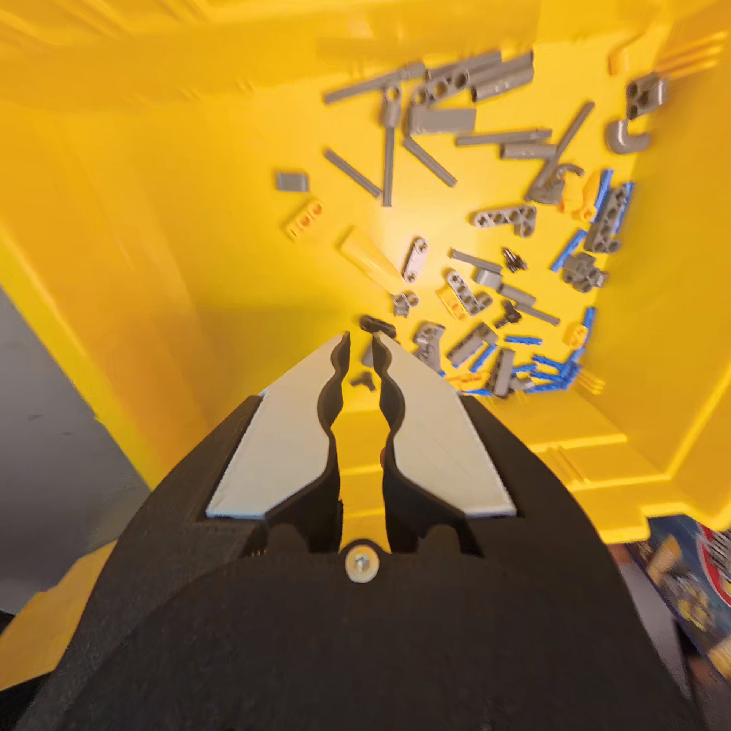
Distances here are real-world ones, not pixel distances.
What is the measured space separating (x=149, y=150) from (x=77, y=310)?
78mm

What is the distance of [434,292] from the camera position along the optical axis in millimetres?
176

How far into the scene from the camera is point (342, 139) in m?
0.140

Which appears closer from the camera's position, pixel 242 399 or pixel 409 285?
pixel 409 285

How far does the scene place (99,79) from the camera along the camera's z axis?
0.354 feet

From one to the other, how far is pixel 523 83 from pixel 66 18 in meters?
0.155

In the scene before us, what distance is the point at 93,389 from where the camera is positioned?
14.6cm

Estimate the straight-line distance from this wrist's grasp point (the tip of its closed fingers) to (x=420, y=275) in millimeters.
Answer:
51

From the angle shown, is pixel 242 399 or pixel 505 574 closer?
pixel 505 574

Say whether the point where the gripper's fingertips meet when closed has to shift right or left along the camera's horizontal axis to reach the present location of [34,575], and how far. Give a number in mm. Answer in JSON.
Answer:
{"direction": "left", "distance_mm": 335}

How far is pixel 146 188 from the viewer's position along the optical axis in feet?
0.478

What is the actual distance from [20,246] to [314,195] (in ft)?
0.385

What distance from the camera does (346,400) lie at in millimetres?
214

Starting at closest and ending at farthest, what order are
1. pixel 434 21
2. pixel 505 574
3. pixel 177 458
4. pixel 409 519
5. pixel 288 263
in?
pixel 505 574 < pixel 409 519 < pixel 434 21 < pixel 288 263 < pixel 177 458

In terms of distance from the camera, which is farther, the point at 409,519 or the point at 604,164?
the point at 604,164

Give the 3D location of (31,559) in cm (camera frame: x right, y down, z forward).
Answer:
(-32.3, 18.8, 29.6)

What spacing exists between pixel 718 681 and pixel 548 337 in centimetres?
48.0

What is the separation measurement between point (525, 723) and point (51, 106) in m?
0.222

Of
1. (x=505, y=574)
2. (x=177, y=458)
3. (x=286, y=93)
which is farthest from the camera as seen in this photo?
(x=177, y=458)

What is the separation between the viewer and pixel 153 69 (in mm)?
106

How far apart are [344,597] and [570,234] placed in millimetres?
196

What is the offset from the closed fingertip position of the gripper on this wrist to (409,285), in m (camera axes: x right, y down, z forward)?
(0.025, -0.031, 0.020)

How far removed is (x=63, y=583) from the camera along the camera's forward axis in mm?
271

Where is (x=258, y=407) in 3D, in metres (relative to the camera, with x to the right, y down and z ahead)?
(-0.032, 0.012, 0.091)

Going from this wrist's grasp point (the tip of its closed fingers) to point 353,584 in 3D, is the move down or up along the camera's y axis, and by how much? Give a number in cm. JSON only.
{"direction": "down", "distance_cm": 5.0}

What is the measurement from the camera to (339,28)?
0.098 m

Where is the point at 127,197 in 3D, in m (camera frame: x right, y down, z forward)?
(-0.114, -0.081, 0.147)
